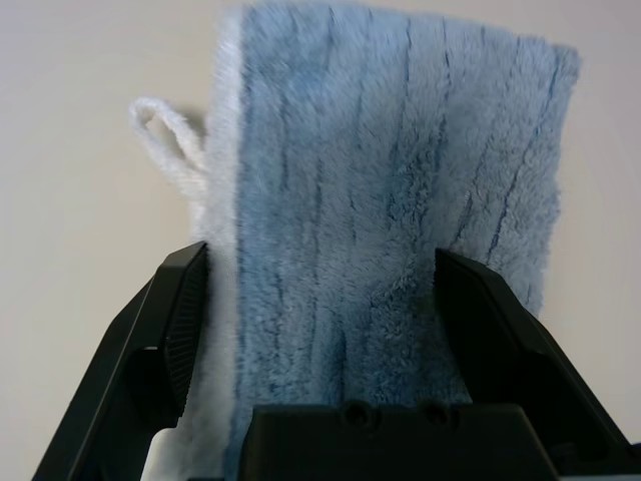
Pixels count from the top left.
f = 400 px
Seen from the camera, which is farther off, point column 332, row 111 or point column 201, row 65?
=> That would be point column 201, row 65.
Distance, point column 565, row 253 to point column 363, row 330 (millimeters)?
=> 102 millimetres
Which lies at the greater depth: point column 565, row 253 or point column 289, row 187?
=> Point column 565, row 253 lies farther out.
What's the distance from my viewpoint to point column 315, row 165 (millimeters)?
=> It's 117 millimetres away.
